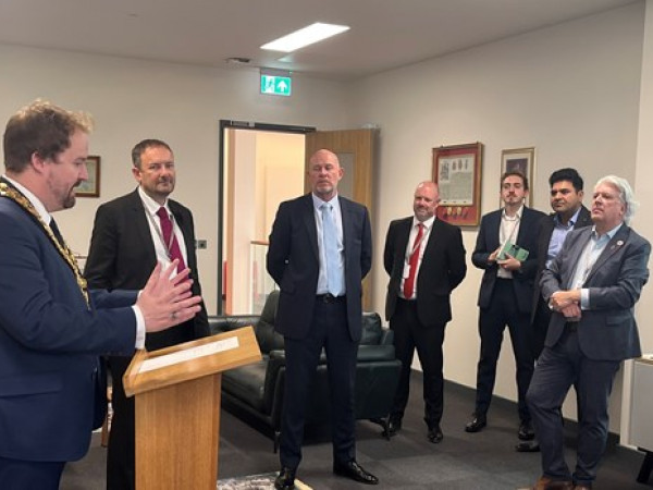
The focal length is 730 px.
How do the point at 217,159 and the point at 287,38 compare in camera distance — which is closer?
the point at 287,38

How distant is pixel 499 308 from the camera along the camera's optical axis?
490 centimetres

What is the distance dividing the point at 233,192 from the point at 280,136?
188cm

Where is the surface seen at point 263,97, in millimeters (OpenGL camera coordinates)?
(-658, 1554, -7703)

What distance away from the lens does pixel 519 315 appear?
15.7ft

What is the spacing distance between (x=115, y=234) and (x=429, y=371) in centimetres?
250

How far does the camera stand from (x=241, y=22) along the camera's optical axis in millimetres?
5616

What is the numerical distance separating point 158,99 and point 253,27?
6.11 ft

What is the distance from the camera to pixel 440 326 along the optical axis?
15.6 feet

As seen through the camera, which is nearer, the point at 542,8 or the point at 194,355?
the point at 194,355

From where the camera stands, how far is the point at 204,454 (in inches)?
71.7

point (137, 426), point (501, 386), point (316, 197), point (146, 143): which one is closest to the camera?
point (137, 426)

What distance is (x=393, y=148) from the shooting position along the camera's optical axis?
7.38m

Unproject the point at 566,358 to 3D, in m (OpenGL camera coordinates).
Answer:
(1.21, -0.57, -3.63)

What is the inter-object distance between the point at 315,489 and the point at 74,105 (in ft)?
15.3

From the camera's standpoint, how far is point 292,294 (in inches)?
146

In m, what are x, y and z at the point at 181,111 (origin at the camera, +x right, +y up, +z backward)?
(-1.46, 1.34, -7.37)

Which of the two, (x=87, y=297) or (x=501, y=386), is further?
(x=501, y=386)

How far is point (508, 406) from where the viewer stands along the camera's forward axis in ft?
18.6

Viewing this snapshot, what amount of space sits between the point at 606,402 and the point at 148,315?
8.49ft

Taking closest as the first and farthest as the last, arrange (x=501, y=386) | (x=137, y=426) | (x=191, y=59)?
(x=137, y=426) → (x=501, y=386) → (x=191, y=59)

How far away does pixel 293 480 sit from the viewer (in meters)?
3.73

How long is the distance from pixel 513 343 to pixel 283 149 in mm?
6893
